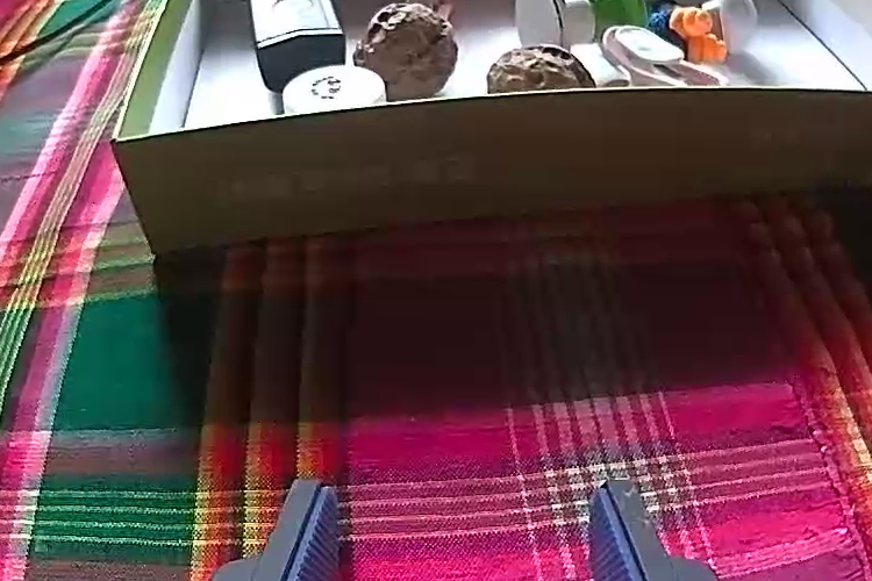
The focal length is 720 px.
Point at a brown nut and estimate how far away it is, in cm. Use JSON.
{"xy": [523, 71], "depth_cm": 17.8}
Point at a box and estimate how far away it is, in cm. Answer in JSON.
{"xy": [853, 97], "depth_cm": 16.0}
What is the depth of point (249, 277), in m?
0.164
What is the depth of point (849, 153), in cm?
17.7
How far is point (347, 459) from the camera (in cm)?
13.5
